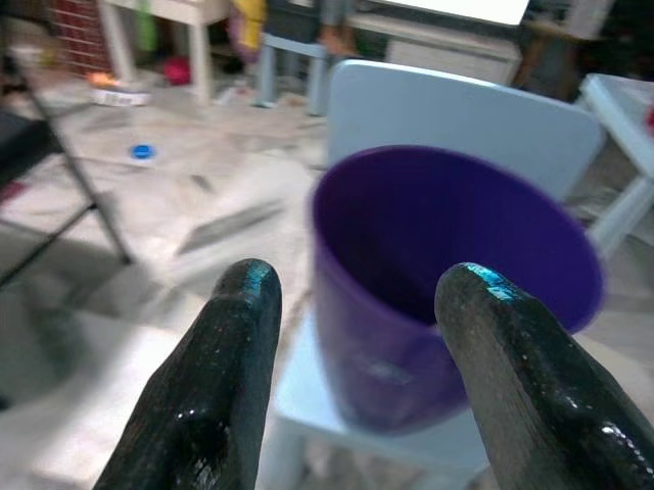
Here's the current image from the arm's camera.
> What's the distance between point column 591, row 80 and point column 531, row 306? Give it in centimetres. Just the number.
140.5
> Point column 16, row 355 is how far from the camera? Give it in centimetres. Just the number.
87.4
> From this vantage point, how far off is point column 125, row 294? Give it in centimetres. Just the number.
100.5
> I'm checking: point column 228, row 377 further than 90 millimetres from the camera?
Nope
